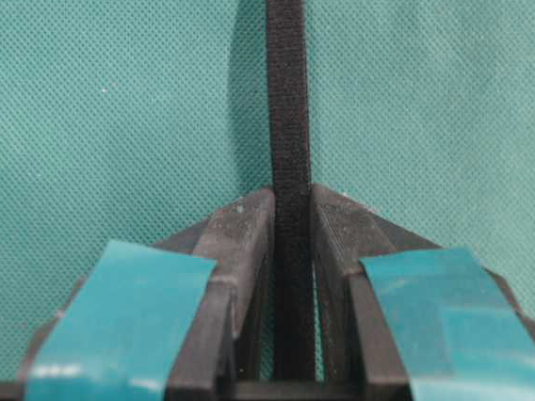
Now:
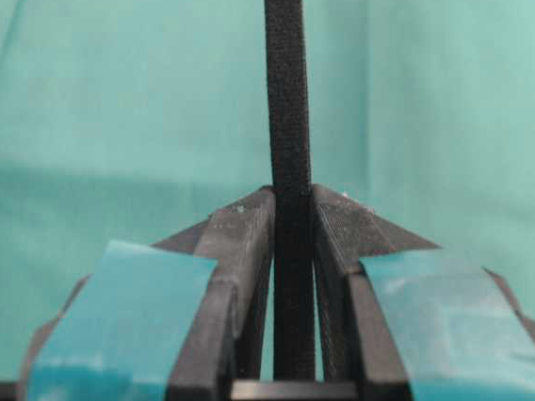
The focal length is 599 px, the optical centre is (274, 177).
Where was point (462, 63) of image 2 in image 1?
out of view
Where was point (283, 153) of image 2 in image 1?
moved
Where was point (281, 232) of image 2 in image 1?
moved
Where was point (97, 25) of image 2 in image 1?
out of view
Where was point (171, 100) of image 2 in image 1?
out of view
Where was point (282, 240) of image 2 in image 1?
moved
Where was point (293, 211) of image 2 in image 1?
moved
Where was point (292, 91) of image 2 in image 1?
moved
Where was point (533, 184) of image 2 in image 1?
out of view
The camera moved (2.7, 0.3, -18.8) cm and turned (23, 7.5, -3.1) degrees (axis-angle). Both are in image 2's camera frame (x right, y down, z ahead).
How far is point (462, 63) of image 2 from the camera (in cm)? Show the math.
In image 1: out of view, so can't triangulate
Depth ≈ 45.6 cm
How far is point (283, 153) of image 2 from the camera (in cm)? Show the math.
In image 1: it moved, so can't triangulate
Depth ≈ 15.0 cm
